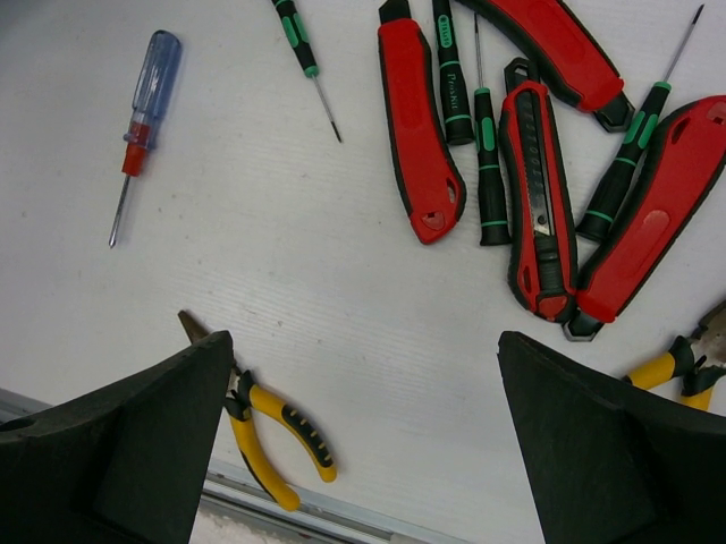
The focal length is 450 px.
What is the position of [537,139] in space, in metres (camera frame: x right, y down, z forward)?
(0.100, -0.080, 0.262)

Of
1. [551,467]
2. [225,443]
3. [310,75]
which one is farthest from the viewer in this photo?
[225,443]

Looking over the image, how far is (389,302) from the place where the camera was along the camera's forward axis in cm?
29.9

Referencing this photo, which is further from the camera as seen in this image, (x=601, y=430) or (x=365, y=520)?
(x=365, y=520)

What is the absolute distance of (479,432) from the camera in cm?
29.3

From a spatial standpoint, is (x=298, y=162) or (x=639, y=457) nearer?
(x=639, y=457)

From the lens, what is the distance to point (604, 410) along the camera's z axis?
0.272ft

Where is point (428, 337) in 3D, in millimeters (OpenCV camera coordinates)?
(40, 41, 296)

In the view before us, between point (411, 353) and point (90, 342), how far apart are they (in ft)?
0.82

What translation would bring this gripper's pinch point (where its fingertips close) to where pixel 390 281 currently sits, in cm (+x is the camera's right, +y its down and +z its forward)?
(1.7, -1.9, 15.0)

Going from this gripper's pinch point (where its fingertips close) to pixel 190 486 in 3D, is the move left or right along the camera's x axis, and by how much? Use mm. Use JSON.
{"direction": "left", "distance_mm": 44}

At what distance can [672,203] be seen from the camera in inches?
9.76

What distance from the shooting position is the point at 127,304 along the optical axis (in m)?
0.34

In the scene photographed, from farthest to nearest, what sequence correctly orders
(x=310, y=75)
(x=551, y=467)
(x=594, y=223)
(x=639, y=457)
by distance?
1. (x=310, y=75)
2. (x=594, y=223)
3. (x=551, y=467)
4. (x=639, y=457)

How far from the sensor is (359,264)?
11.88 inches

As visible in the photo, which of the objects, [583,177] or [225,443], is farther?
[225,443]

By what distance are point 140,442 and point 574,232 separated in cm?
24.7

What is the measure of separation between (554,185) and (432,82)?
9.7cm

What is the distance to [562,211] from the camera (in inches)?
10.28

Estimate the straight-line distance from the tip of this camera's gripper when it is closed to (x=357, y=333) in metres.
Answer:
0.16

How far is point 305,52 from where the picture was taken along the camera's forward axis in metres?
0.29

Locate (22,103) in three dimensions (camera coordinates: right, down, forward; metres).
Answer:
(-0.270, -0.134, 0.344)

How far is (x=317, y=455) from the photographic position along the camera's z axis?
0.30 meters

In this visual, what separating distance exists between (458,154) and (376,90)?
0.229 feet

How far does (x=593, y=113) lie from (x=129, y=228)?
0.33 m

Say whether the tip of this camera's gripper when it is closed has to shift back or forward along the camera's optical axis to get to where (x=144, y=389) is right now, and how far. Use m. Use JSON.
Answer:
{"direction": "back", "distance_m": 0.053}

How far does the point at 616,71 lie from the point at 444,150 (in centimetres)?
10.6
